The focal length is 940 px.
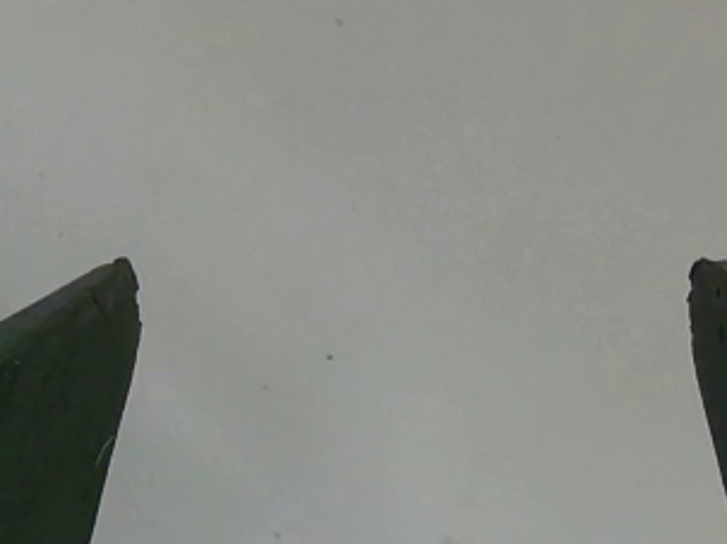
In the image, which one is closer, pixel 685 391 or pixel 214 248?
pixel 214 248

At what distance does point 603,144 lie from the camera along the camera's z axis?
0.340 m

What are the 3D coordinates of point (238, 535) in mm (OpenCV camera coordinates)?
(-38, 80, 300)

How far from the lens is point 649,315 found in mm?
337

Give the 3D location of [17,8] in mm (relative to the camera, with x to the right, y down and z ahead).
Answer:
(-111, -85, 300)

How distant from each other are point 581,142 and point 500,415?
10.3 cm

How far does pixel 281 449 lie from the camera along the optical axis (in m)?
0.305

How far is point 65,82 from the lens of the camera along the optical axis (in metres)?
0.301

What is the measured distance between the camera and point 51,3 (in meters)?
0.302

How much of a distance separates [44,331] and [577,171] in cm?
25.3

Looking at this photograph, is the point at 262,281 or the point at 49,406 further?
the point at 262,281

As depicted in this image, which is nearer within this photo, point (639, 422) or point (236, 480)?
point (236, 480)

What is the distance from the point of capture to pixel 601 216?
1.106 feet

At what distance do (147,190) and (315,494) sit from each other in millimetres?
110

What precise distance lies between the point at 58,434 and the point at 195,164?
0.196m

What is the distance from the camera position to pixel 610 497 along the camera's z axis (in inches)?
12.91

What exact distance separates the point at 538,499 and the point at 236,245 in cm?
13.2

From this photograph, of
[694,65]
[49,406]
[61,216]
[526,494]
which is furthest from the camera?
[694,65]

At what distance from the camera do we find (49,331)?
0.117m

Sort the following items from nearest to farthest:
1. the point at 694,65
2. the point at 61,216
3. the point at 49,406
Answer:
the point at 49,406, the point at 61,216, the point at 694,65

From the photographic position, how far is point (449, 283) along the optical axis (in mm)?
322

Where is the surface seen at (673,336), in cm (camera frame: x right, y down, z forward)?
(11.3, 2.3, 33.9)

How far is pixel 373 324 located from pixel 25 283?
0.109 m
